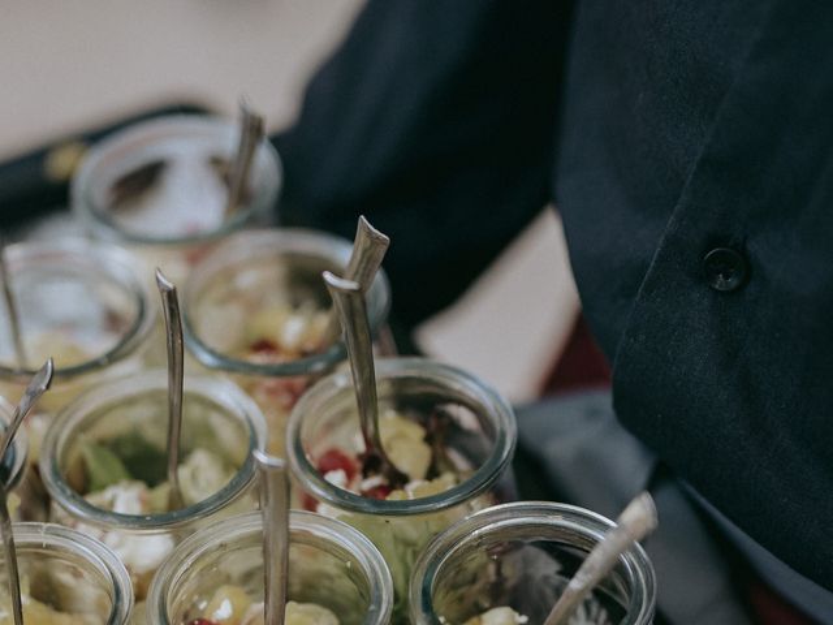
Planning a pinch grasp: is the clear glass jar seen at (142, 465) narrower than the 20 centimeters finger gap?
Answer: yep
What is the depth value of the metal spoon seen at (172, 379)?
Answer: 58 centimeters
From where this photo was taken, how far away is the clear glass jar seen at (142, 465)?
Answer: 62 centimeters
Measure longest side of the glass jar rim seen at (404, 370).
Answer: 8 centimeters
